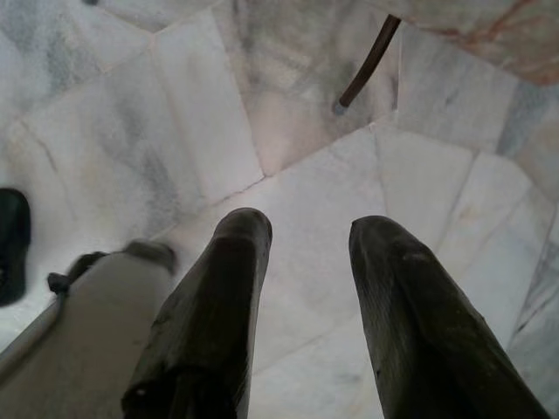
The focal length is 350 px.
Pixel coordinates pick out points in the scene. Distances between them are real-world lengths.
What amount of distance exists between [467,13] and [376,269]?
425 mm

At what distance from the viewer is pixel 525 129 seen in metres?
0.743

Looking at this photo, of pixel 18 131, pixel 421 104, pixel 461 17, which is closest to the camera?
pixel 461 17

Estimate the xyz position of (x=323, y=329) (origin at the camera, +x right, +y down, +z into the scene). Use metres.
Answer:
(0.086, 0.254, 0.697)

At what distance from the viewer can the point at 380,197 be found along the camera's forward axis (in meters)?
0.689

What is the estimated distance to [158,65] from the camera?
601mm

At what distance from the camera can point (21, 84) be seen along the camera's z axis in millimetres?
566

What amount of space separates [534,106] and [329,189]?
49.1 cm

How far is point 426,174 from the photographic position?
705 millimetres

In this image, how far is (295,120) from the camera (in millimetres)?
649

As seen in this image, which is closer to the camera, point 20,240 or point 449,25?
point 449,25

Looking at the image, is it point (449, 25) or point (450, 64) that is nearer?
point (449, 25)

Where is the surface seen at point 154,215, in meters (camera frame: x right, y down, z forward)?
(-0.225, 0.020, 0.615)

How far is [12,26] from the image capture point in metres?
0.559

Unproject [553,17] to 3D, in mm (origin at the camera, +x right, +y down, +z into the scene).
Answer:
(280, -191, 357)

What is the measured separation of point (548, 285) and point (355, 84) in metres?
0.672

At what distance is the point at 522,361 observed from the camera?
815 millimetres

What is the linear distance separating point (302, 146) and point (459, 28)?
316mm

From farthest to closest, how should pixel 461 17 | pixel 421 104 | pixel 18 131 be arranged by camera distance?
1. pixel 421 104
2. pixel 18 131
3. pixel 461 17

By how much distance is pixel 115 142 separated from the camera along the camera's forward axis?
0.597 metres

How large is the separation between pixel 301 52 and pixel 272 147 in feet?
0.601

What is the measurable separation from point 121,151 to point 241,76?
24.9cm

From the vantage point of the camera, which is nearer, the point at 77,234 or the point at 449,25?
the point at 449,25
